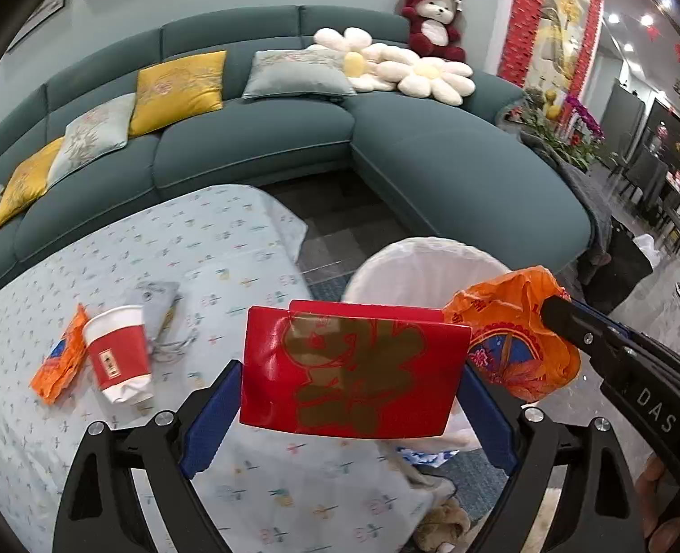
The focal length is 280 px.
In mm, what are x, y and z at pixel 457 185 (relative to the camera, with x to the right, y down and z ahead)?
(272, -213, 578)

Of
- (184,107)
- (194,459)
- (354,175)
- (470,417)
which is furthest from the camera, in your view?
(354,175)

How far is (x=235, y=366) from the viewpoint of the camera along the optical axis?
0.102 m

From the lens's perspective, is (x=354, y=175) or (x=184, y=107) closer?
(x=184, y=107)

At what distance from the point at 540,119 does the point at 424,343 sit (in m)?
1.933

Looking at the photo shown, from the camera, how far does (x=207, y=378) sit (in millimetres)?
235

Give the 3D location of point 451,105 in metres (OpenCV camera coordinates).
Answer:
(0.524, -0.815, 1.050)

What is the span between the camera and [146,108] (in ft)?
2.393

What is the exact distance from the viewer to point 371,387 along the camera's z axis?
0.329ft

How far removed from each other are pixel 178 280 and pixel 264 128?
670mm

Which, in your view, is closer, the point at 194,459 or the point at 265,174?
the point at 194,459

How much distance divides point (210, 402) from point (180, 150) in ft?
2.898

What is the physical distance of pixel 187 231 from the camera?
0.367 m

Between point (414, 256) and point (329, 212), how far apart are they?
0.815m

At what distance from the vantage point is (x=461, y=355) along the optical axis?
9.8 centimetres

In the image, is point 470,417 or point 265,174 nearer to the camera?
point 470,417

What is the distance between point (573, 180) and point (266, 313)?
104.8 centimetres

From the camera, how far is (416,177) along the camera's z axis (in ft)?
2.135

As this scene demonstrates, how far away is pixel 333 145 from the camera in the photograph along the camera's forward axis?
0.880 m

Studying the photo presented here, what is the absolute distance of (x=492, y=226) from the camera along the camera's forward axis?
51.3 centimetres

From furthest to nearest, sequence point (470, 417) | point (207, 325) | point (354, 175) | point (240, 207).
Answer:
point (354, 175) > point (240, 207) > point (207, 325) > point (470, 417)

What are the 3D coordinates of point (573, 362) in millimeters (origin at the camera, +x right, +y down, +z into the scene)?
(126, 46, 104)

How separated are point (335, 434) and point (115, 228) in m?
0.506
